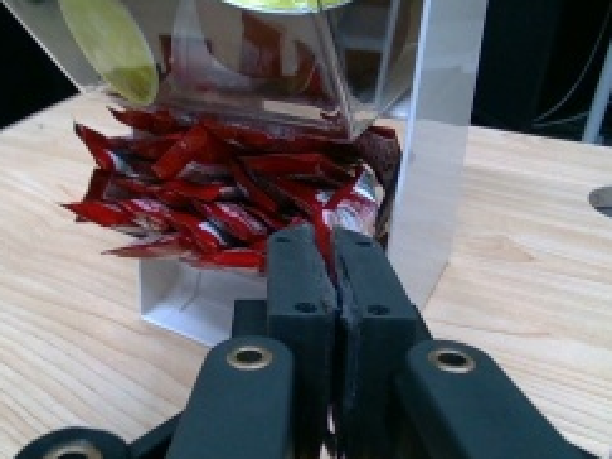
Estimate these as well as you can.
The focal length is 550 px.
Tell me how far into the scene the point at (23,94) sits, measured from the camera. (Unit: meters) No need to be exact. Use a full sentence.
In camera coordinates, the point at (23,94) has a depth of 1.00 m.

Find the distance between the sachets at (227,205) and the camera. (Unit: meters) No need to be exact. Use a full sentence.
The depth of the sachets at (227,205) is 0.21 m.

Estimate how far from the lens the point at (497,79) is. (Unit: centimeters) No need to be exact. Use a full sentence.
From where the picture was taken, the point at (497,79) is about 160 cm away.

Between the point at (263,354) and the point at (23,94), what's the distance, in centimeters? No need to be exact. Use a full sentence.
The distance of the point at (263,354) from the point at (23,94) is about 109 cm.

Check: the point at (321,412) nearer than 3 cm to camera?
nope

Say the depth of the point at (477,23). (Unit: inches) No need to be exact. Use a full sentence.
The point at (477,23) appears at a camera distance of 10 in.

